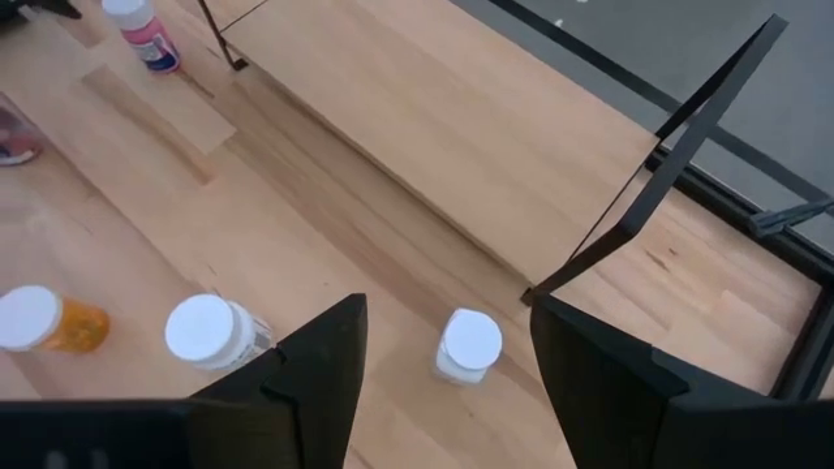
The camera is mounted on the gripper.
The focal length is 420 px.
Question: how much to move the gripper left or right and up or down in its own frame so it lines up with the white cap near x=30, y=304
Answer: left 28.7 centimeters, down 9.6 centimeters

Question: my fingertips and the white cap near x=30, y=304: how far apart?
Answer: around 34.7 centimeters

